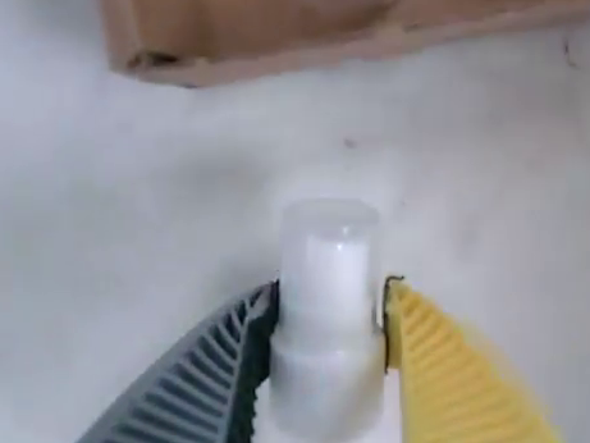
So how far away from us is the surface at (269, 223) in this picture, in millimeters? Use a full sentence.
The surface at (269, 223) has a depth from the camera of 150 mm.

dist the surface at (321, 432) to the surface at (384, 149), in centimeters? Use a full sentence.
From the surface at (321, 432) to the surface at (384, 149) it is 7.0 cm.

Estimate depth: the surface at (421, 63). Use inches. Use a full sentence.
In this image, the depth of the surface at (421, 63) is roughly 5.7 in.

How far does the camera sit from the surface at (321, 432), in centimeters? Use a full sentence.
The surface at (321, 432) has a depth from the camera of 11.7 cm.

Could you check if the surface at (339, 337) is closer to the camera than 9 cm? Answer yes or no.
No.

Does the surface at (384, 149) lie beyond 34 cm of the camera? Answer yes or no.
No.

